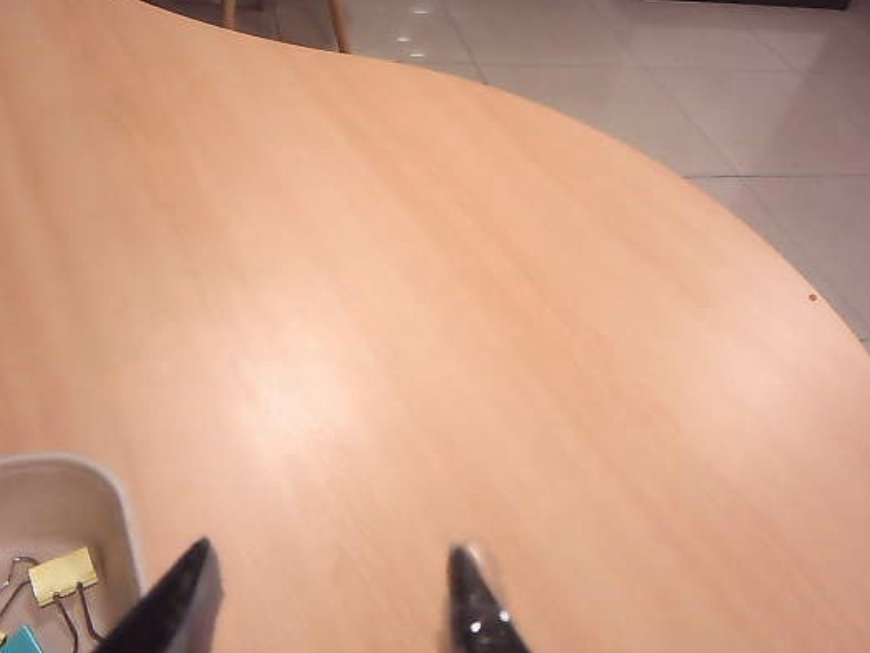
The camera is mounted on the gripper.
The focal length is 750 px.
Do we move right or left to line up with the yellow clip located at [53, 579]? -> Left
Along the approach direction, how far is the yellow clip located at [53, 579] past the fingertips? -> 14.7 cm
